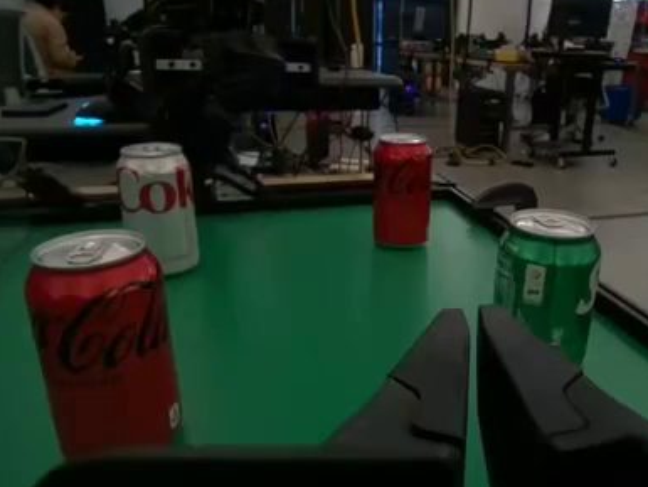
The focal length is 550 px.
Query: If each object's y is its pixel distance from the top edge of the image, which is nearer zero, the red can near 404,155 or the green can near 551,250?
Result: the red can
Query: Would 'it's to the left of the red can near 404,155' be a correct hint for locating the green can near 551,250 in this photo?
Result: no
Query: If someone wrongly assumed the green can near 551,250 and the red can near 404,155 were equally far from the camera, would they underestimate or overestimate how big the red can near 404,155 is compared with the green can near 551,250?
Result: underestimate
Query: Which way would you flick the green can near 551,250, left or right from the camera's view, to shrink its gap to the red can near 404,155?
Result: left
Query: If objects were handed over in order from the top of the image to the bottom, which of the green can near 551,250 or the red can near 404,155 would be handed over first?
Result: the red can
